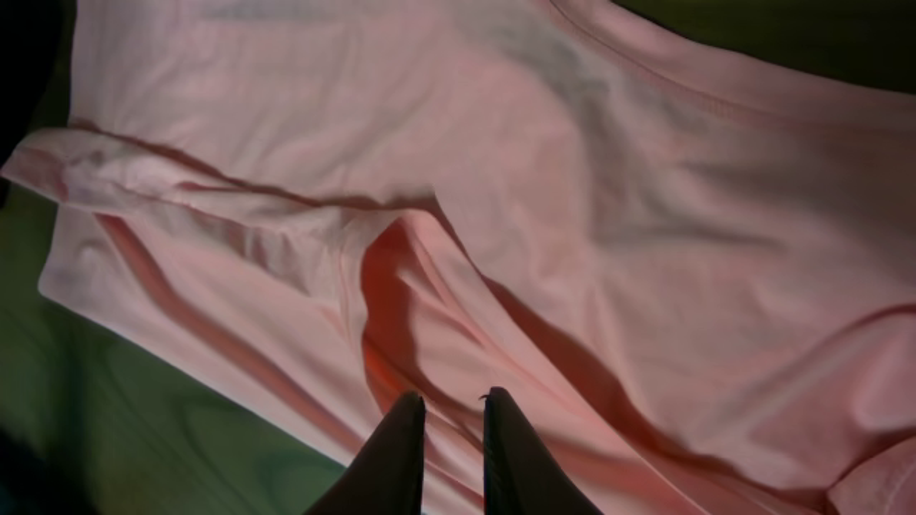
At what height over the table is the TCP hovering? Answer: 119 millimeters
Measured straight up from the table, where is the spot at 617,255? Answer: 0 millimeters
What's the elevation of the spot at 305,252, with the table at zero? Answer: 17 millimeters
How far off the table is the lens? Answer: 200 millimeters
